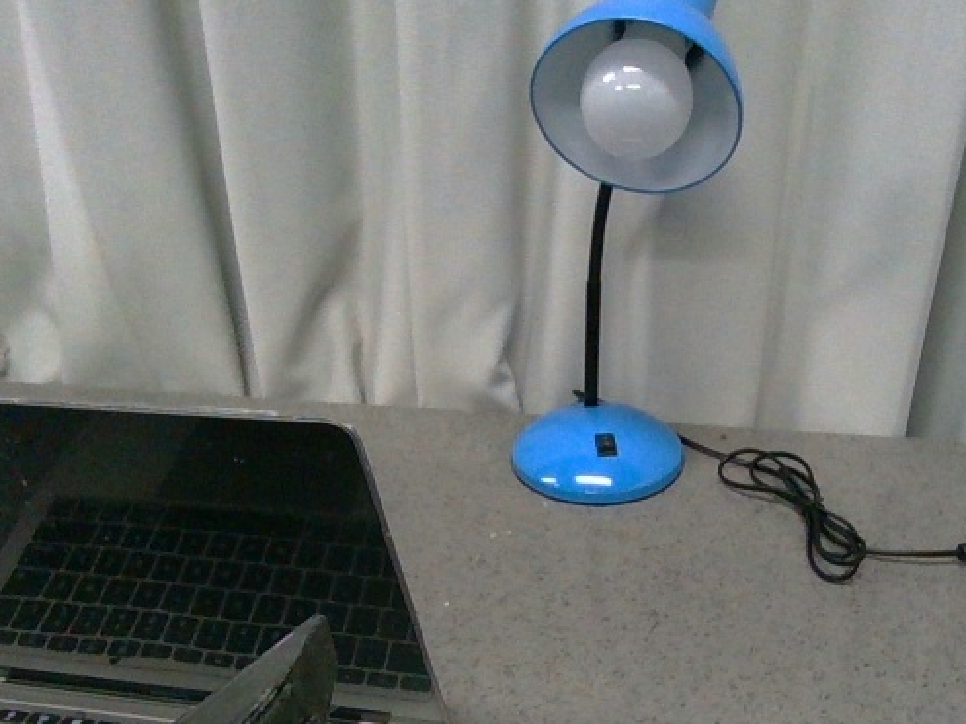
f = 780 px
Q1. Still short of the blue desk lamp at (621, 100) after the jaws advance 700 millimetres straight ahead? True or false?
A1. False

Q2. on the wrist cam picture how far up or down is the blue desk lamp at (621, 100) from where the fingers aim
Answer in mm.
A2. Up by 32 millimetres

